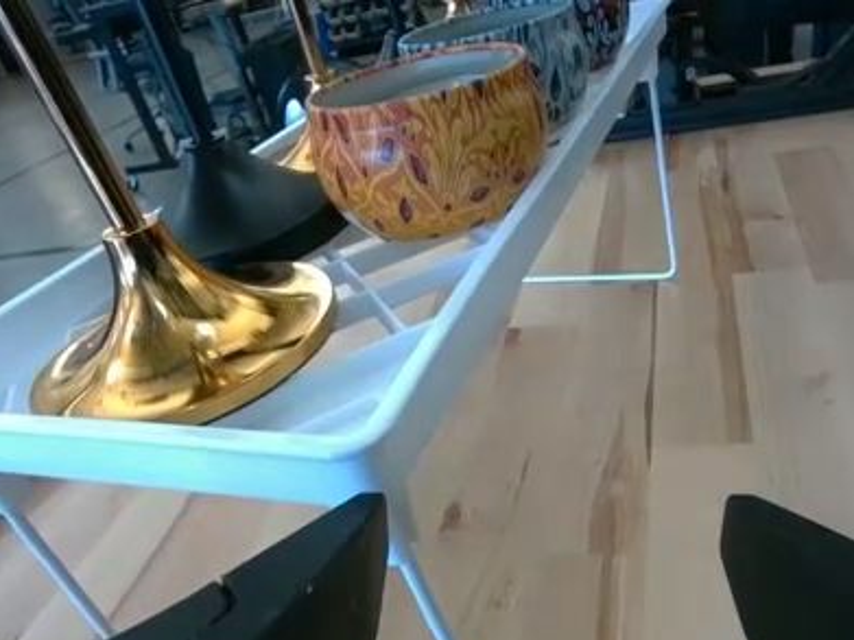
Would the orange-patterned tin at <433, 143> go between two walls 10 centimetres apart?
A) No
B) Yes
B)
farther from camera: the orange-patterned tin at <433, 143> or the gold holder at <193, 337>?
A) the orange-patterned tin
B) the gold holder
A)
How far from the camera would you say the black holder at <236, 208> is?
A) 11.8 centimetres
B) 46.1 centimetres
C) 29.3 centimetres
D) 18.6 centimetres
D)
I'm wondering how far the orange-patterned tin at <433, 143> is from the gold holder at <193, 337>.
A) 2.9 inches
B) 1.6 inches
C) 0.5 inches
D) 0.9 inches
A)
